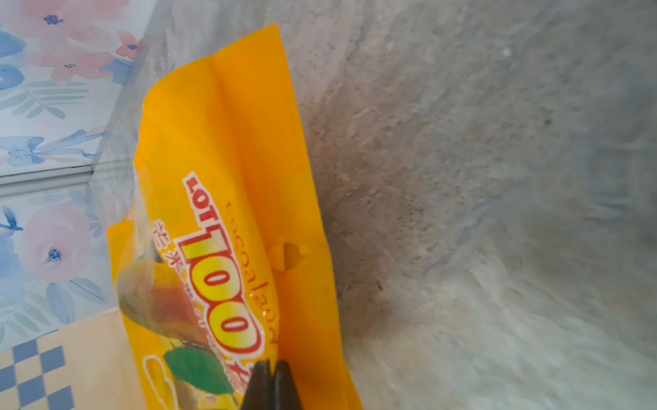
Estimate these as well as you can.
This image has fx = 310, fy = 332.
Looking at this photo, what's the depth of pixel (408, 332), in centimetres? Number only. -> 12.1
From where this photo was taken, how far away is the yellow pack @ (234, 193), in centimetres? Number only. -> 8.4
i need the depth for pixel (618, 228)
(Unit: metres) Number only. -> 0.080
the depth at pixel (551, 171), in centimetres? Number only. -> 8.5
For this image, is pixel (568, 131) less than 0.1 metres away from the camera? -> Yes
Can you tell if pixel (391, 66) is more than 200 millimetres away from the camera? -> No
